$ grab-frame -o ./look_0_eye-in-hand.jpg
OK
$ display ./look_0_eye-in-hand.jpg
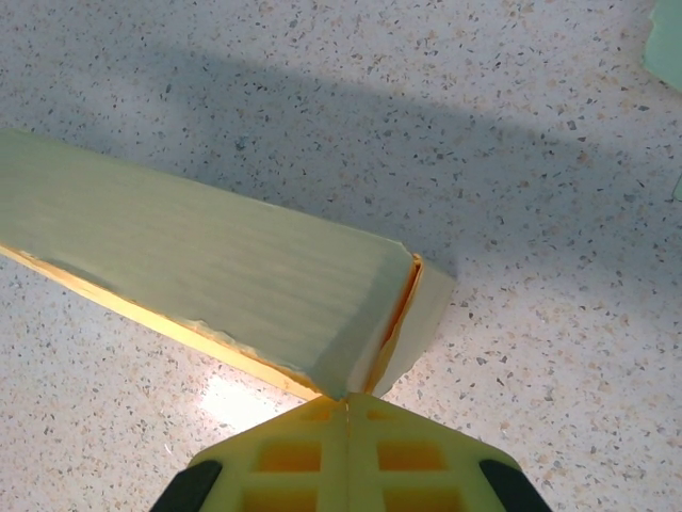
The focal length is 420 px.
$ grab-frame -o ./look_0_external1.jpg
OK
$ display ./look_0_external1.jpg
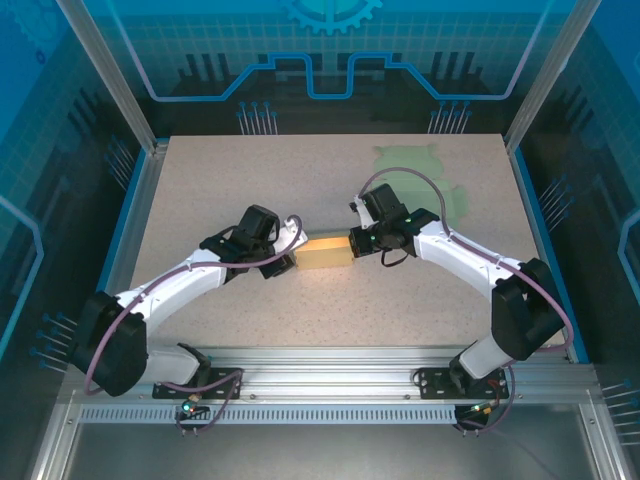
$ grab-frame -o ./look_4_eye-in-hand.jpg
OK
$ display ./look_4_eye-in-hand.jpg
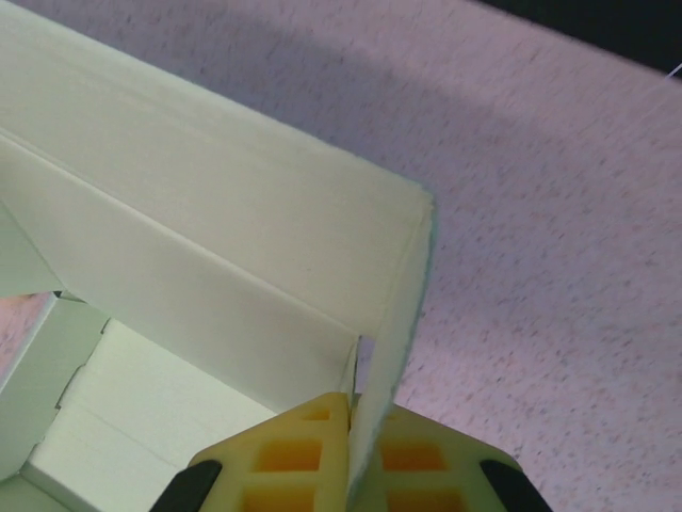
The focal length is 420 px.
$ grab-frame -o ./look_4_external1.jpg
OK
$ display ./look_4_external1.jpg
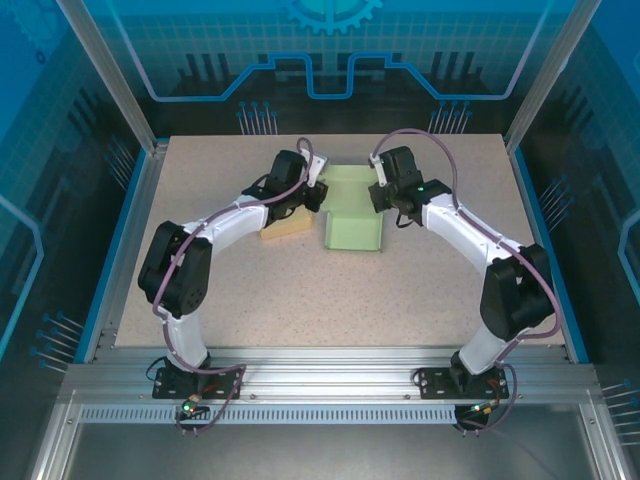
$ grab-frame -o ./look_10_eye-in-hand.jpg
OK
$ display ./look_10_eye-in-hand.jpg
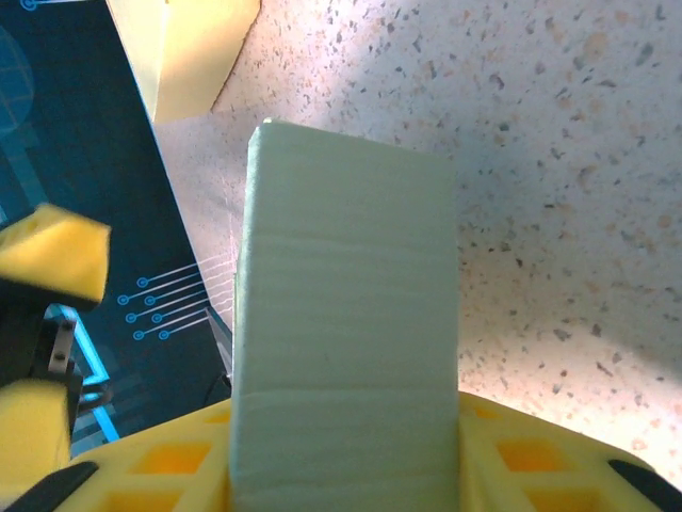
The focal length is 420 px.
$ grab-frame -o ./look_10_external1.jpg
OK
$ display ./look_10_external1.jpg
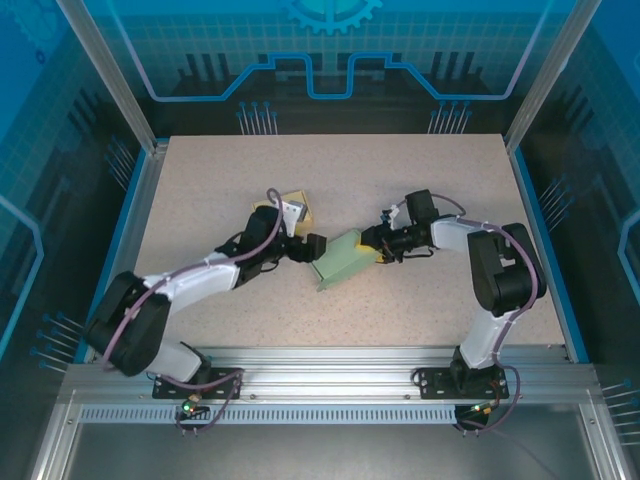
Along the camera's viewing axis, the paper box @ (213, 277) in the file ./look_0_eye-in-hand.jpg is 101 mm out.
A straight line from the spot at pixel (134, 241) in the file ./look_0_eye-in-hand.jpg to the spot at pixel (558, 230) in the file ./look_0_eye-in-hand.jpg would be 169 mm long.
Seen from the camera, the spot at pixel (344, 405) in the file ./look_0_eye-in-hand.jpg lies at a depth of 83 mm.
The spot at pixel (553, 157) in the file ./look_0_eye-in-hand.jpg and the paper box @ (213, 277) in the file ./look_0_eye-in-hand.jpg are 161 mm apart.
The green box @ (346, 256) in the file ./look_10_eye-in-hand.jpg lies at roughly 72 mm from the camera.
